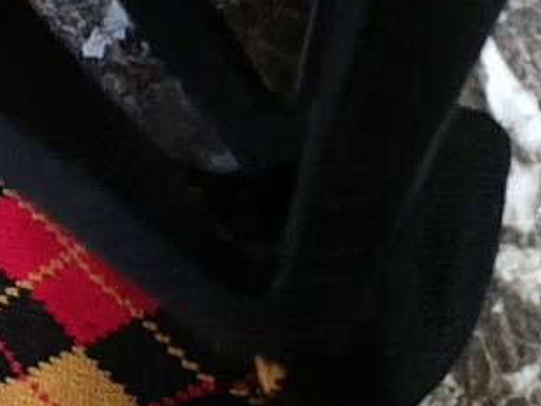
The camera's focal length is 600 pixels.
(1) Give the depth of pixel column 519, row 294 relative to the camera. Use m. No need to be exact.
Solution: 0.10 metres
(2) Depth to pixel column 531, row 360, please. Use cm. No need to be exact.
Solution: 10 centimetres
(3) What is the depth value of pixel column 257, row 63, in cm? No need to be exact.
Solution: 11 centimetres
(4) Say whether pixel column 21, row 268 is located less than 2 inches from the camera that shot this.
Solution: no
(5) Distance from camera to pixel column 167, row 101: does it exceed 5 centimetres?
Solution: yes
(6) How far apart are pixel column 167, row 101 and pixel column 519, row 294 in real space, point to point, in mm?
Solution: 75 millimetres
